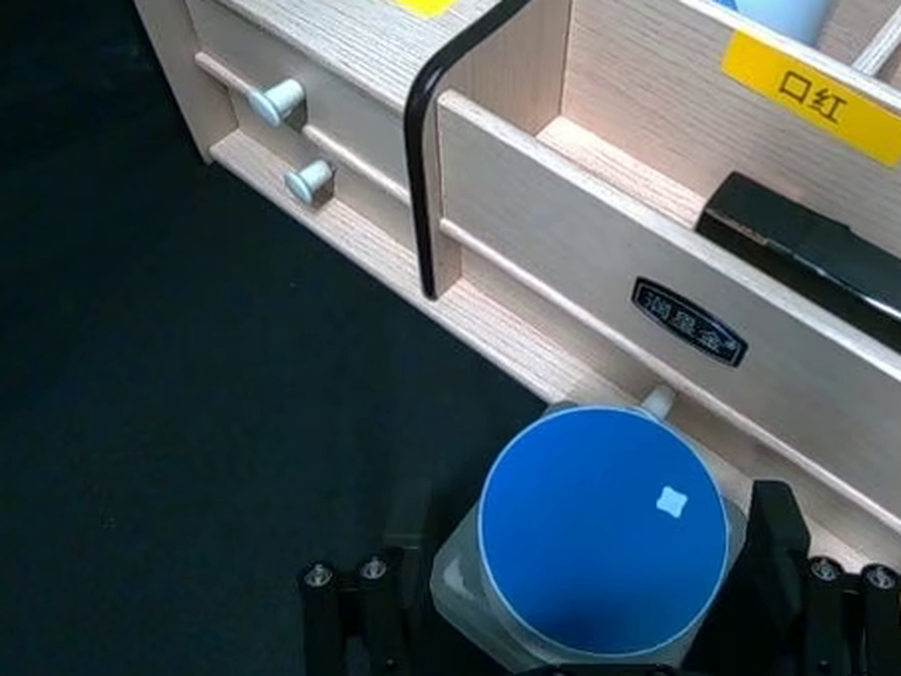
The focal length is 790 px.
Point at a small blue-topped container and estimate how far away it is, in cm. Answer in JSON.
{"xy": [601, 533], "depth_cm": 16.5}
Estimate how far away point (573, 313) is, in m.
0.21
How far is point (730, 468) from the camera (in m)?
0.23
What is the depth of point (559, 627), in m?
0.15
